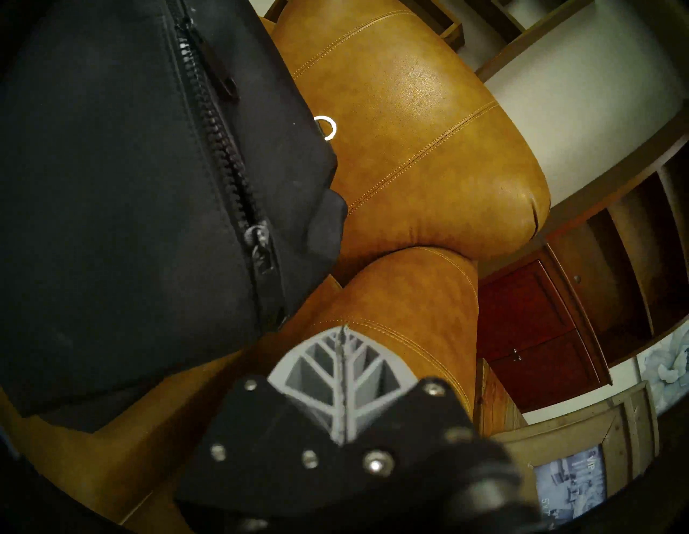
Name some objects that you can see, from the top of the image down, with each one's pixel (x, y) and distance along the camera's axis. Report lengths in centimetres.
- wooden shelf: [272, 14], 126.4 cm
- wooden shelf: [441, 20], 106.0 cm
- tan leather sofa: [435, 180], 48.4 cm
- red wooden cabinet: [523, 309], 114.5 cm
- red wooden cabinet: [561, 368], 114.2 cm

